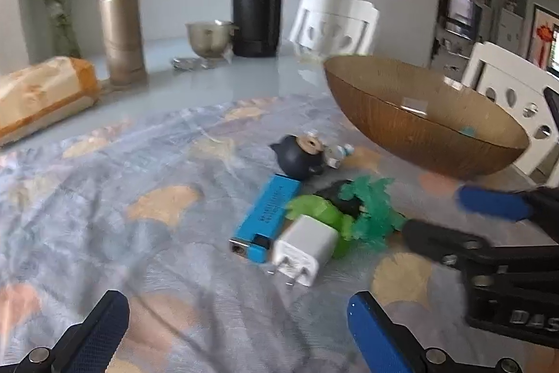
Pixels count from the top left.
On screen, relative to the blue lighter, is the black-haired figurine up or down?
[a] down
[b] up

b

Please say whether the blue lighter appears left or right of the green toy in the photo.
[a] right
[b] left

b

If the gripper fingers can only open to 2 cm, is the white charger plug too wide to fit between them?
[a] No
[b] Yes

b

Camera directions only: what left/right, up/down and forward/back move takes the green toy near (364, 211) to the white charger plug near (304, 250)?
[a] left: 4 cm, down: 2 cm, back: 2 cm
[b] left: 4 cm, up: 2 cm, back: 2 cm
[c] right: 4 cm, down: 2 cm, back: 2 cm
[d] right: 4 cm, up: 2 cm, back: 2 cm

a

